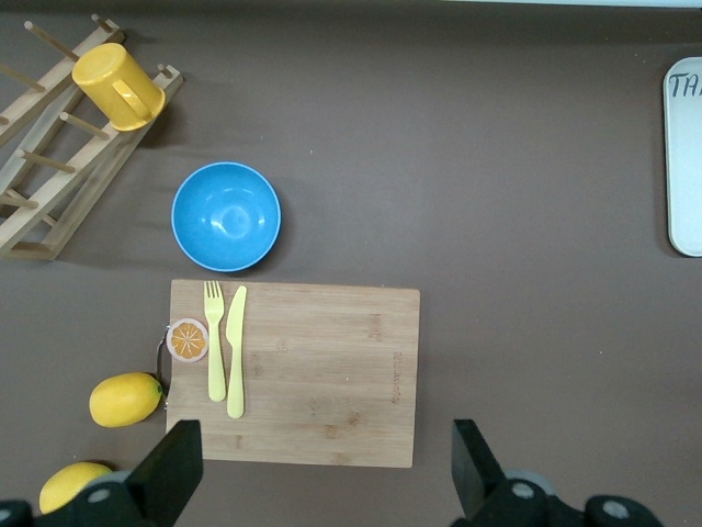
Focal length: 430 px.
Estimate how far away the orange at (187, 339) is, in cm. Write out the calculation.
Real size: about 5.6 cm
Edge pixels: (187, 318), (187, 361)
Apparent size = 361 - 318 = 43 px
Depth = focal length * real size / apparent size = 430 * 5.6 / 43 = 56.0 cm
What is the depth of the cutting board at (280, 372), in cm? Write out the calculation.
Real size: about 32.3 cm
Edge pixels: (172, 368), (415, 378)
Apparent size = sqrt((415 - 172)^2 + (378 - 368)^2) = 243 px
Depth = focal length * real size / apparent size = 430 * 32.3 / 243 = 57.2 cm
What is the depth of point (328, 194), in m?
0.575
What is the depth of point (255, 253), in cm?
54.7
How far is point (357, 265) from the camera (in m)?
0.574
